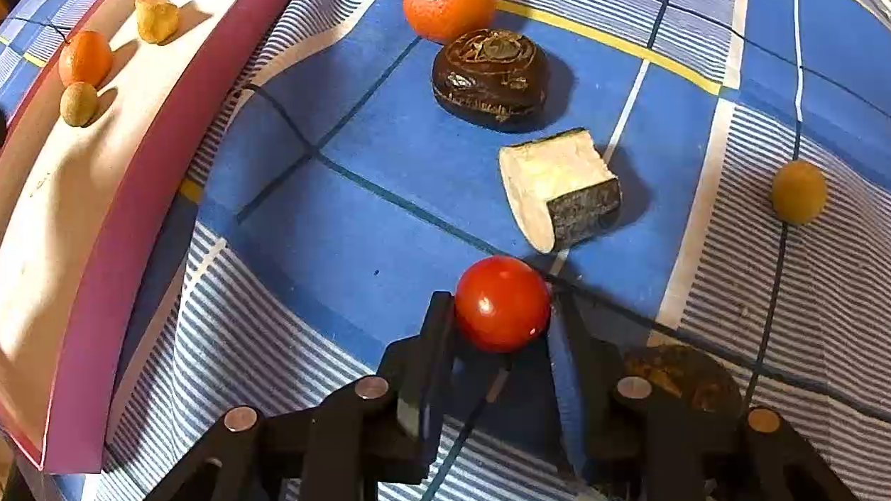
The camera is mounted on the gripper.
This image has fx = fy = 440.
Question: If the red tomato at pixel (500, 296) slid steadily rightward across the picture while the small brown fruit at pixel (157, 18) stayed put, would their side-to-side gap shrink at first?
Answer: no

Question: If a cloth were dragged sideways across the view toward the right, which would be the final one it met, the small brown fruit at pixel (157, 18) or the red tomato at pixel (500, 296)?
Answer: the red tomato

